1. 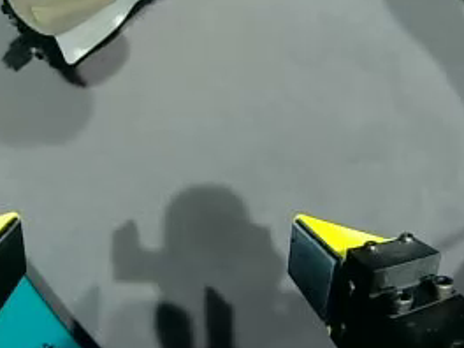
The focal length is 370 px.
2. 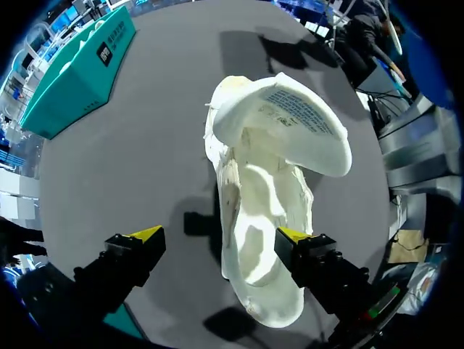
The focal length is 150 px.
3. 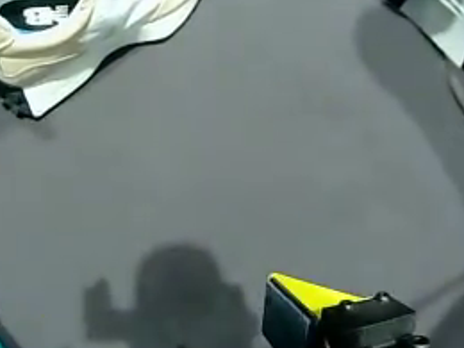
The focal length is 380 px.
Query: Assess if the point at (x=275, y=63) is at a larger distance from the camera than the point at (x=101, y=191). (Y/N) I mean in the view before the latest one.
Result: Y.
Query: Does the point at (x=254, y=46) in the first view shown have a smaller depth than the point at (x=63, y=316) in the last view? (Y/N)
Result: N.
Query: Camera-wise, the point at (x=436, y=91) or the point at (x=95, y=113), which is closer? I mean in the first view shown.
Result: The point at (x=95, y=113).
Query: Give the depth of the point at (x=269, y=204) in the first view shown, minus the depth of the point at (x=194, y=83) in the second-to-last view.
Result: 89 millimetres.
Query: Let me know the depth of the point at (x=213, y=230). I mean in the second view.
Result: About 196 millimetres.
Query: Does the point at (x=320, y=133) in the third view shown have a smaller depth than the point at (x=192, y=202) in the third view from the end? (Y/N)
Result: N.
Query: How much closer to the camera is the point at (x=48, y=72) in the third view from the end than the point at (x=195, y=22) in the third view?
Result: 76 millimetres.
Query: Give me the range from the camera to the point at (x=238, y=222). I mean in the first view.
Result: About 318 millimetres.
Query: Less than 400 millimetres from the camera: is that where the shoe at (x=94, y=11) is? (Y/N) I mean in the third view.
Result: Y.
